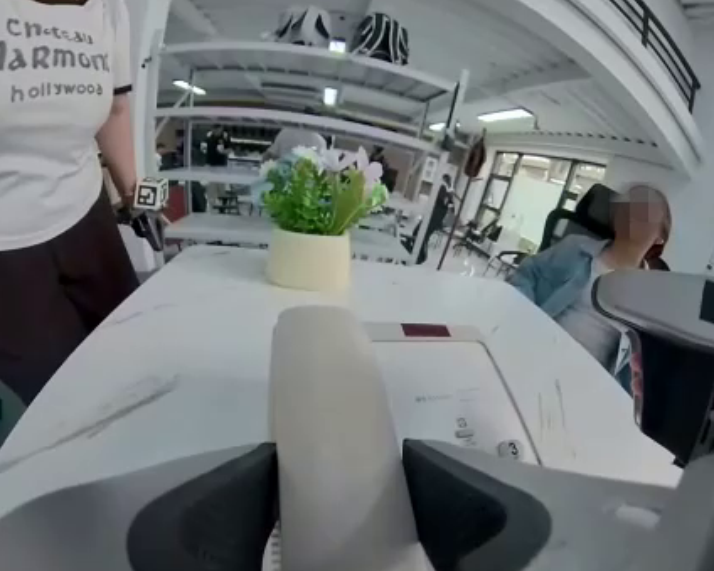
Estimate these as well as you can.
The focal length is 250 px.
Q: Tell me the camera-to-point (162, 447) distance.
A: 4.7 inches.
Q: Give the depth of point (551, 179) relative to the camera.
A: Roughly 156.5 inches from the viewpoint.
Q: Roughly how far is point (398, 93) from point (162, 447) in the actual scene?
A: 93.3 inches or so.
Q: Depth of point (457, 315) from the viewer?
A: Approximately 14.4 inches.
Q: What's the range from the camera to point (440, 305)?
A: 15.2 inches from the camera.
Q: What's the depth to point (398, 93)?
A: Maybe 70.1 inches.
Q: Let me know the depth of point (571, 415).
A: About 8.4 inches from the camera.
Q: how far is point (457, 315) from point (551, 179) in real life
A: Estimated: 211.9 inches.
